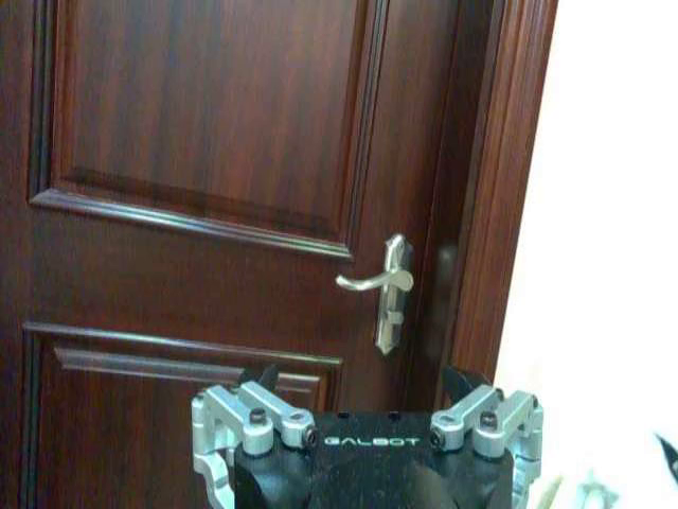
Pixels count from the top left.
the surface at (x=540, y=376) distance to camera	552 millimetres.
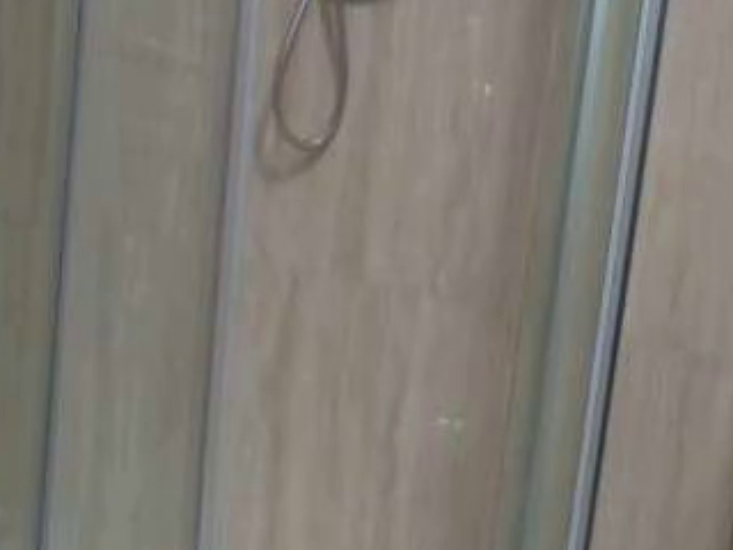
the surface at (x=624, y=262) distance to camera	878 millimetres.
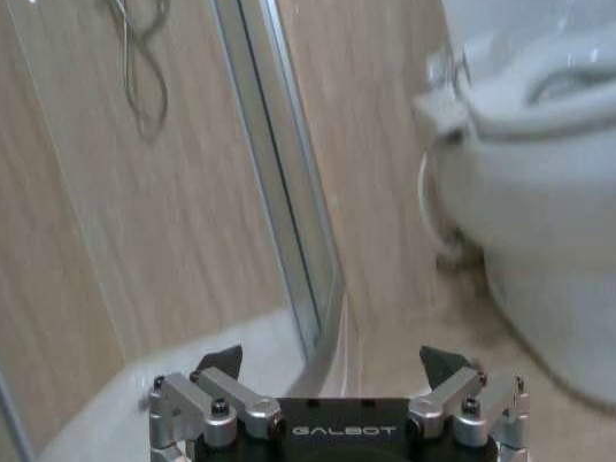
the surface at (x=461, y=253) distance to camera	1166 millimetres.
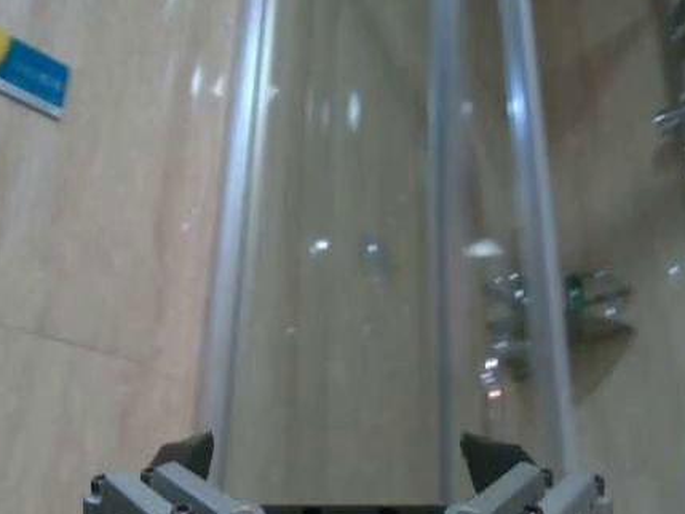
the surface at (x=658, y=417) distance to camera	1082 millimetres.
